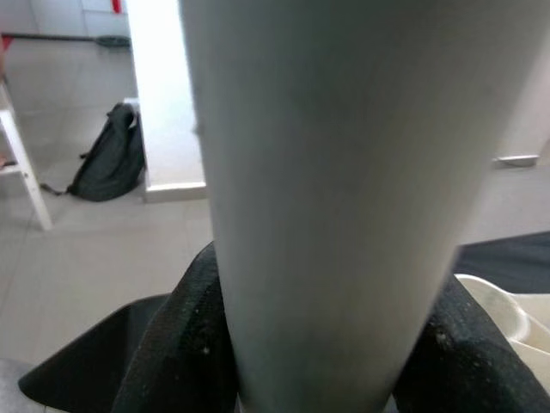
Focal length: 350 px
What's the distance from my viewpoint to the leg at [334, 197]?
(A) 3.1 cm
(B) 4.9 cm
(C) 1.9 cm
B
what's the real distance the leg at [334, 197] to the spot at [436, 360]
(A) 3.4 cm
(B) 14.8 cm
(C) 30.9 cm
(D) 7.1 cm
A
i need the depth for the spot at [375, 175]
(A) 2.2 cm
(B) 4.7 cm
B
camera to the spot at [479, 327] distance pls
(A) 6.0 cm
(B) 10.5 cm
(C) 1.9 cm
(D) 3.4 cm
A
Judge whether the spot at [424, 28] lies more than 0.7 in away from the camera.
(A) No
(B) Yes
B
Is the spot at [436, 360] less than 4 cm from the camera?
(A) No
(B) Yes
A
